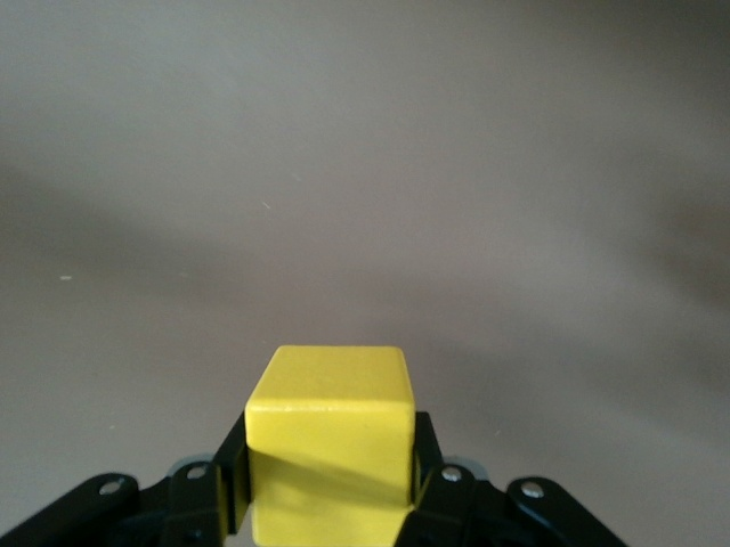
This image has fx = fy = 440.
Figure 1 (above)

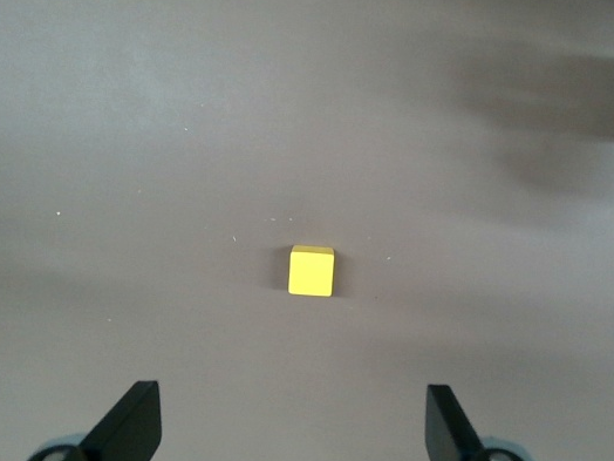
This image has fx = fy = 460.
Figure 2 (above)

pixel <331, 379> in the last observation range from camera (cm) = 58.9
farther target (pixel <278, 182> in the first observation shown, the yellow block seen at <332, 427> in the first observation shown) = pixel <278, 182> in the first observation shown
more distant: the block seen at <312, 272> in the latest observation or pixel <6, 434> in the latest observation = pixel <6, 434> in the latest observation
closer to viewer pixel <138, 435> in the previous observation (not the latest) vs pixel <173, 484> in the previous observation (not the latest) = pixel <173, 484> in the previous observation (not the latest)
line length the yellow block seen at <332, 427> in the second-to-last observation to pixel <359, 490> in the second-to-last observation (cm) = 2.2
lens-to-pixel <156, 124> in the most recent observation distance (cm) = 55.4
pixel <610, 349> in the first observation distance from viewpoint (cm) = 38.8
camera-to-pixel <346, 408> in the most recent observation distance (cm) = 59.4
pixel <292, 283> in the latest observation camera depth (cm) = 51.8
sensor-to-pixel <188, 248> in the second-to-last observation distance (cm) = 37.7
